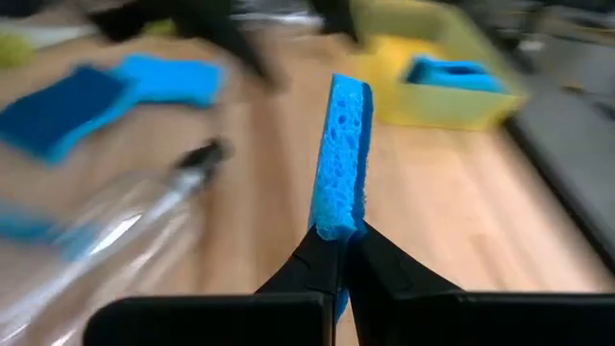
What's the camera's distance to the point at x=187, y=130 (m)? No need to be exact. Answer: 0.33m
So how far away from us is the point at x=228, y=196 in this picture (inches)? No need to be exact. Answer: 11in
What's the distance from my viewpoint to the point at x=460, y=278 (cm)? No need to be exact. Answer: 28cm
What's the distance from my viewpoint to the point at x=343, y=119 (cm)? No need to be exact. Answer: 11cm
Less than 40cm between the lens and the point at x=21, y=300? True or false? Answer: true
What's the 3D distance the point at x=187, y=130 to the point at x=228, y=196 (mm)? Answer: 94mm
